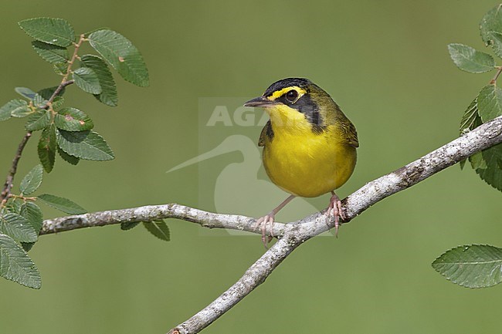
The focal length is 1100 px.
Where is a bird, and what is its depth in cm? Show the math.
Location: (304, 144)
Edges: (295, 78), (335, 234)
Span in pixels = √((335 − 295)² + (234 − 78)²) = 161 px
Actual span ≈ 8.6 cm
Distance from the camera = focal length × actual span / span in pixels = 1100 × 8.6 / 161 = 58.8 cm
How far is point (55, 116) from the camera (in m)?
0.527
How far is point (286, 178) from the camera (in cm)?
58.9
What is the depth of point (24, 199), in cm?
53.8
